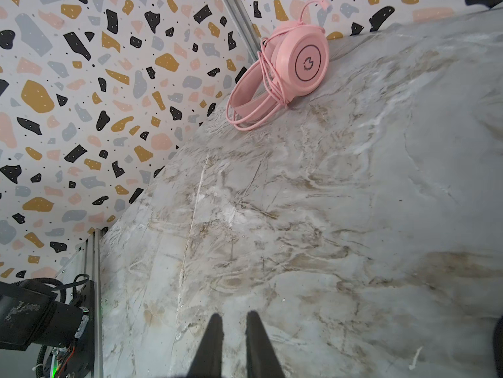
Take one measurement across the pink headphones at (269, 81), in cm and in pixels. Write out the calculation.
Physical size: about 26.8 cm
Opposite edges: (227, 119), (324, 32)
Size in the image = sqrt((324 - 227)^2 + (119 - 32)^2) = 130 px
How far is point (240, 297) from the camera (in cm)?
27.0
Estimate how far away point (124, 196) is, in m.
0.690
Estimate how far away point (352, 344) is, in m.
0.185
